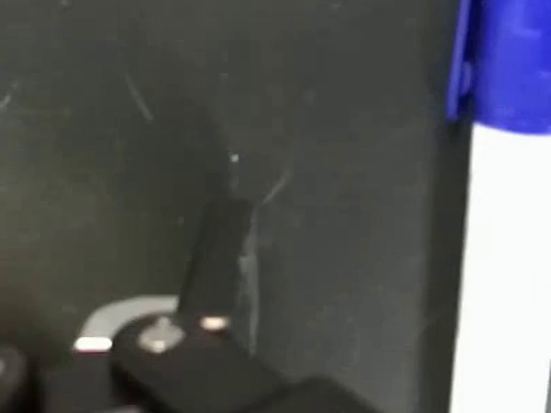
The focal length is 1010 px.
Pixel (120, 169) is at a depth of 168 millimetres.
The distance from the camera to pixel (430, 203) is 167 millimetres.
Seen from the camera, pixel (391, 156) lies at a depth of 165 millimetres.
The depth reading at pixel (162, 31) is 160 millimetres.
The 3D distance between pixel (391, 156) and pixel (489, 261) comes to 23 millimetres.
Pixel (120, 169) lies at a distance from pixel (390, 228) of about 45 millimetres.
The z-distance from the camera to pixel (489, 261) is 156 millimetres.
